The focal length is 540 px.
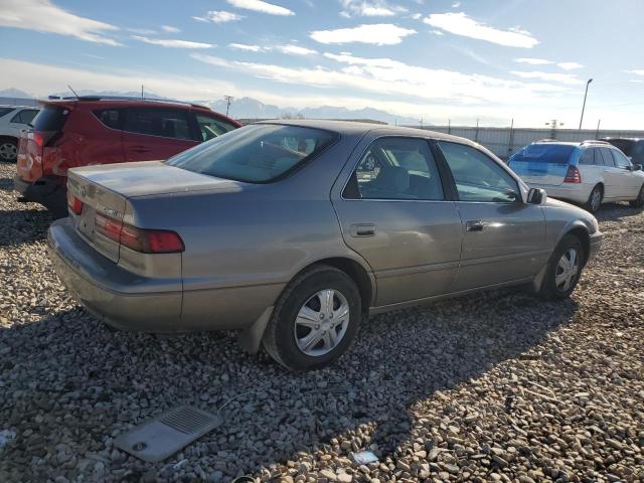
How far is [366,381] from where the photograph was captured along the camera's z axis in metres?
3.47

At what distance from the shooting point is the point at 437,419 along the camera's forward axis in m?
3.08

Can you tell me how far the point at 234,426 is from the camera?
9.39 feet

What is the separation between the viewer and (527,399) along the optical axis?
3.39m

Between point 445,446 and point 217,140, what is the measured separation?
9.04 feet

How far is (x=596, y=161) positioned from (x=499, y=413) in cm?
1019

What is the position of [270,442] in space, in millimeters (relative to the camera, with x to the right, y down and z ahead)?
(-264, 1023, 2746)

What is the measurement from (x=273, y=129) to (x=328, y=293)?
1382 millimetres

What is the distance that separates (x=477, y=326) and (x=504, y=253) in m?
0.67

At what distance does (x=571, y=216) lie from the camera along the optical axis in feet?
17.3

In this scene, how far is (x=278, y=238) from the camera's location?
313 centimetres

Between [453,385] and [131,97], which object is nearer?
[453,385]

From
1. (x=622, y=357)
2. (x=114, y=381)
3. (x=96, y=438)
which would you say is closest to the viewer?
(x=96, y=438)

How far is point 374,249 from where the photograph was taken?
3.60 meters

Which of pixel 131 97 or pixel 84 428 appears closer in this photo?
pixel 84 428

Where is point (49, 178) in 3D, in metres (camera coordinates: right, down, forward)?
(-3.29, -0.76, 6.52)

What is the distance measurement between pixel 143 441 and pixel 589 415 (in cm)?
256

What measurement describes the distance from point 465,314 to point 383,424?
2120 mm

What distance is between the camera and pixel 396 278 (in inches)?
150

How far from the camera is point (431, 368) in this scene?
12.3ft

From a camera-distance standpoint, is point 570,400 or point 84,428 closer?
point 84,428

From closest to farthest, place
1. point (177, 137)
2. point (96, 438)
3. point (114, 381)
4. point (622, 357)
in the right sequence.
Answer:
point (96, 438) → point (114, 381) → point (622, 357) → point (177, 137)

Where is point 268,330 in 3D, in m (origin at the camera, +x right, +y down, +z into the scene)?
(-0.33, 0.55, 3.32)
